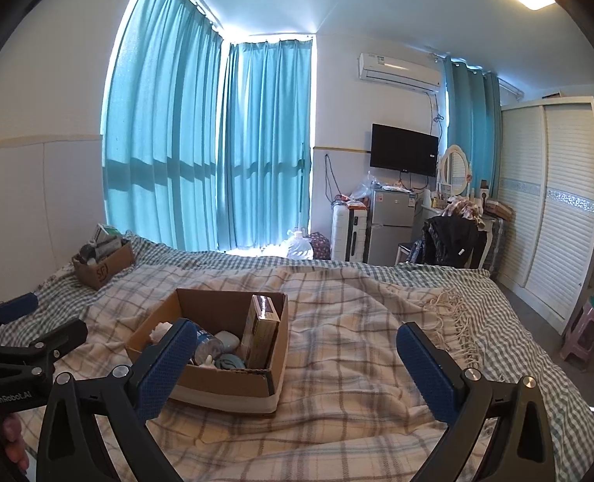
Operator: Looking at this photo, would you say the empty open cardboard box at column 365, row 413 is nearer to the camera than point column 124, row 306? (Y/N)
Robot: I don't see the empty open cardboard box anywhere in the frame.
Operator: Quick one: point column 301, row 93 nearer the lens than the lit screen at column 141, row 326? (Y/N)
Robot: I don't see a lit screen.
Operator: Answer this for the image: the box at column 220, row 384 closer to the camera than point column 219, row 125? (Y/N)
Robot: Y.
